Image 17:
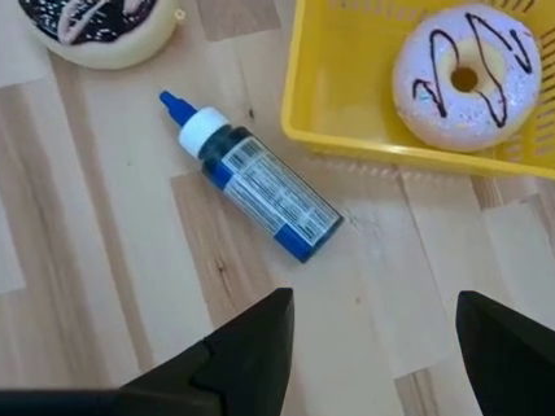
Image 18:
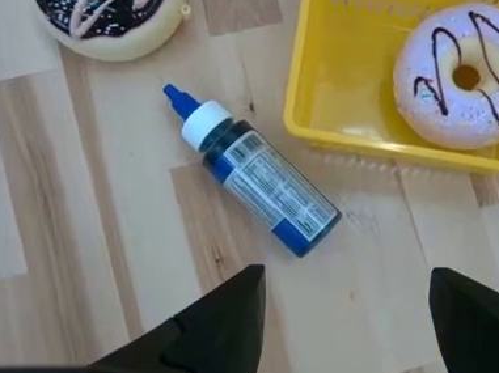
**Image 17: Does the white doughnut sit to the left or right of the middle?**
right

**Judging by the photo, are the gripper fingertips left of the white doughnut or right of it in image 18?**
left

